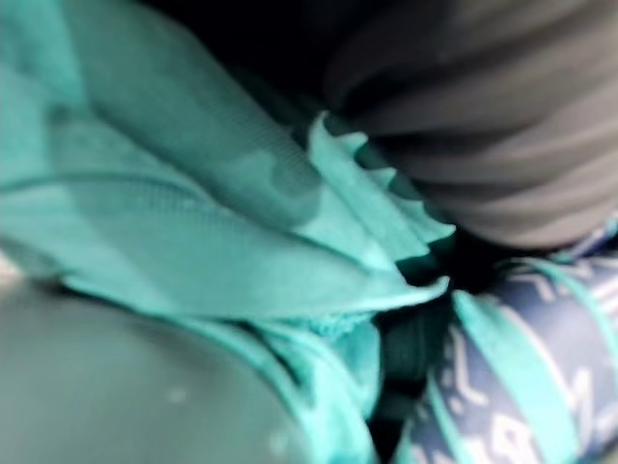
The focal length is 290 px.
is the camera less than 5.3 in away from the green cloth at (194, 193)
yes
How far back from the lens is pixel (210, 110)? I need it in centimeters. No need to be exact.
about 7 cm
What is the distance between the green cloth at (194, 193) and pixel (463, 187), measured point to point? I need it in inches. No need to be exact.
about 3 in
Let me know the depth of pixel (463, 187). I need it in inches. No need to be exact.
about 3 in
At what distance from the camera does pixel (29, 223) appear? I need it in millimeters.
about 61 mm
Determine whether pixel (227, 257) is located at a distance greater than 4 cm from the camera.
yes
